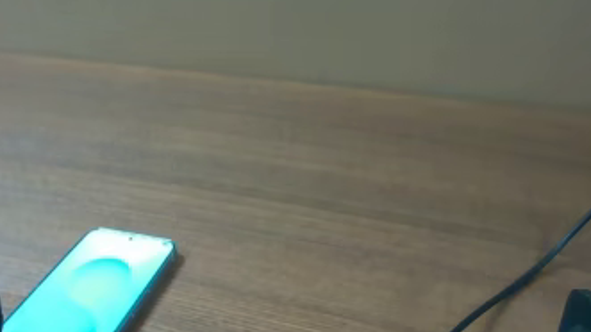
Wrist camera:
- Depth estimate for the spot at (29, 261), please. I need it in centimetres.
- 39.2 centimetres.
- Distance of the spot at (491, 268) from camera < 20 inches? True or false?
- True.
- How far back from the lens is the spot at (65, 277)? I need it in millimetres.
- 367 millimetres.
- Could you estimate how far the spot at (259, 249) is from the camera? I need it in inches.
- 15.9 inches.
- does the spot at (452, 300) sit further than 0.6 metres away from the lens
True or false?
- False.
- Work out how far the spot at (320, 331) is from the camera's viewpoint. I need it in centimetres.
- 34.2 centimetres.
